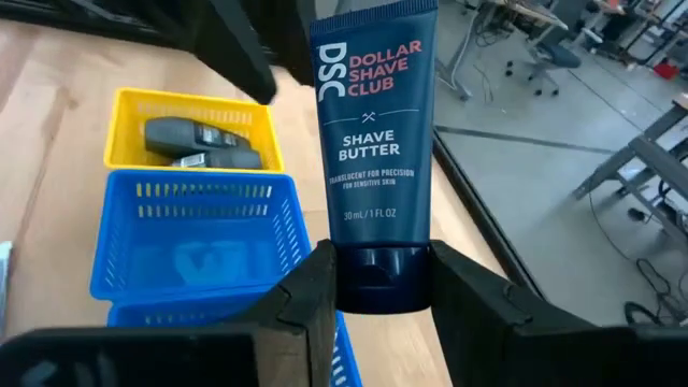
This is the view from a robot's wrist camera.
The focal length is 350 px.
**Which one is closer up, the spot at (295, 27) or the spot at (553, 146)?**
spot at (295, 27)

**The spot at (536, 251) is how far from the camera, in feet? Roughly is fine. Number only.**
6

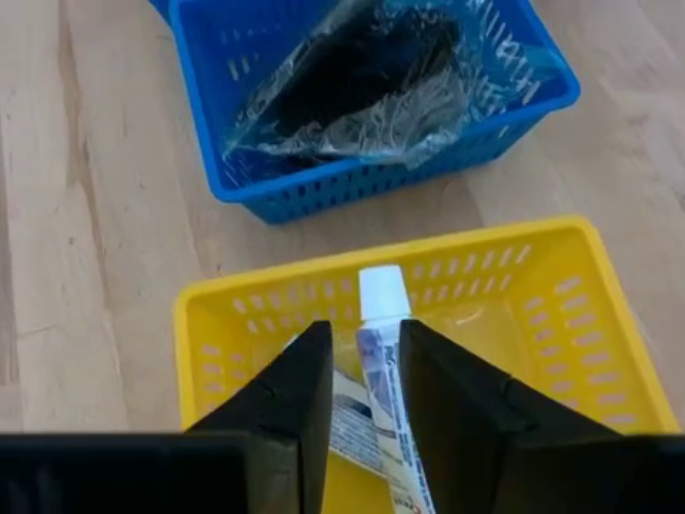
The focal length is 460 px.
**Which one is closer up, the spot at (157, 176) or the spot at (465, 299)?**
spot at (465, 299)

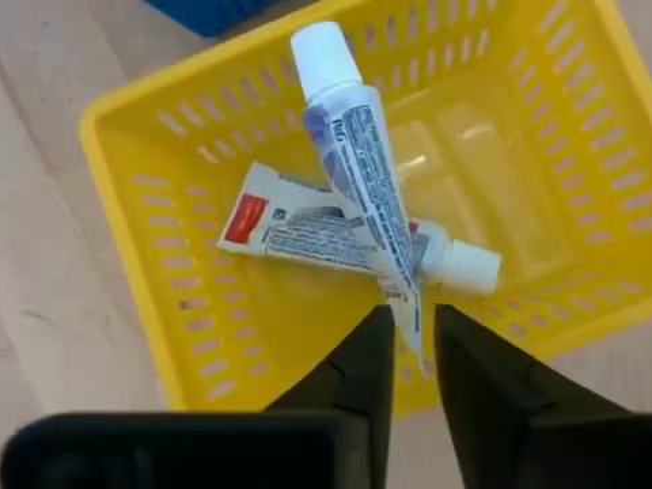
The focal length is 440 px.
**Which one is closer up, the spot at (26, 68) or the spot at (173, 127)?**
spot at (173, 127)

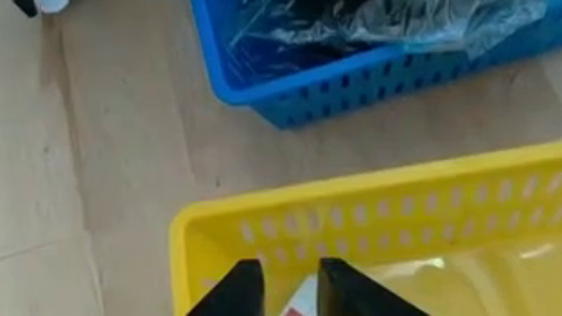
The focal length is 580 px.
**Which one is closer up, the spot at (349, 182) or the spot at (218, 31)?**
spot at (349, 182)

